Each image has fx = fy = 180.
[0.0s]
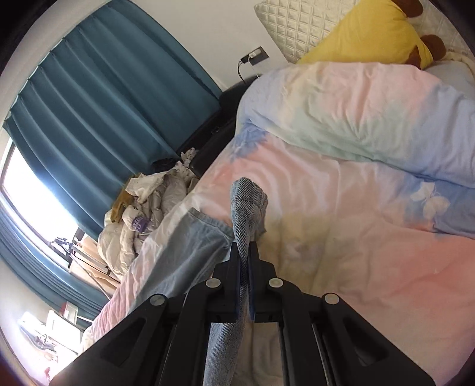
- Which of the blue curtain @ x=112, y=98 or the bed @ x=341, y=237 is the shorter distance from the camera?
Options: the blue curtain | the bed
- the bed
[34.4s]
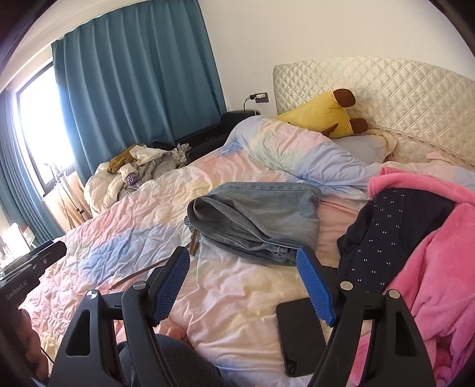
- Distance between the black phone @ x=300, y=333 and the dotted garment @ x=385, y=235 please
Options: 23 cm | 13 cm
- 23 cm
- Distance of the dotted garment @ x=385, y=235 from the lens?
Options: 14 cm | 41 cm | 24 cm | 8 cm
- 24 cm
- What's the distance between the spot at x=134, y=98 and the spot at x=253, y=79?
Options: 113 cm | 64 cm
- 113 cm
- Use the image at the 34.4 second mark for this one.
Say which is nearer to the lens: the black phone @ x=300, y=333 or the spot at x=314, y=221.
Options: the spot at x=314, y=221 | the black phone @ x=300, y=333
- the black phone @ x=300, y=333
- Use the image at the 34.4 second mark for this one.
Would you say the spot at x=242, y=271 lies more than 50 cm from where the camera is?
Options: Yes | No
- No
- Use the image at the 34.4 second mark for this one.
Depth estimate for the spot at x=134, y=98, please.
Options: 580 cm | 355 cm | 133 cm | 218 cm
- 133 cm
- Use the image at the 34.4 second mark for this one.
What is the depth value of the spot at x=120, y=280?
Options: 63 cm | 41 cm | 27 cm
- 41 cm
